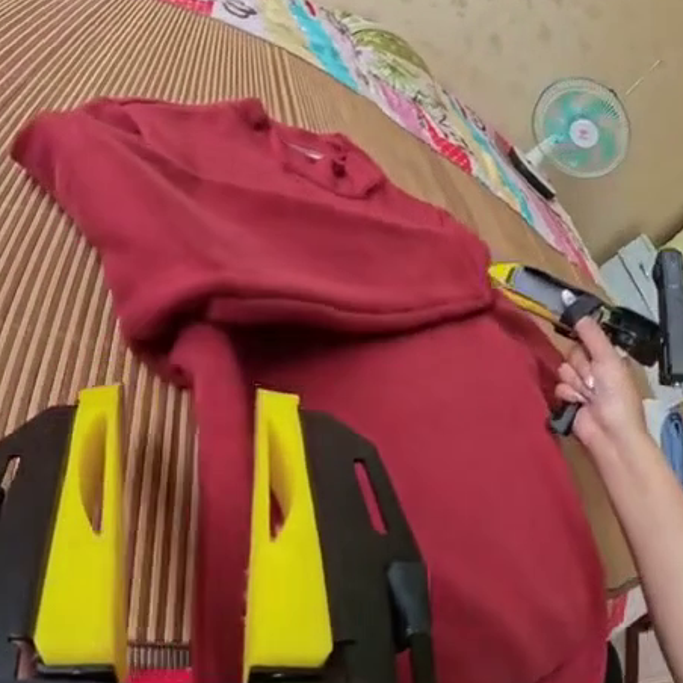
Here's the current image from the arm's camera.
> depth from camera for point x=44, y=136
23.7 cm
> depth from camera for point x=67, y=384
18.7 cm
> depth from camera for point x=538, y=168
184.7 cm
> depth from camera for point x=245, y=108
44.4 cm
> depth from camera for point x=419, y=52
159.8 cm
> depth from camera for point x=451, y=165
99.3 cm
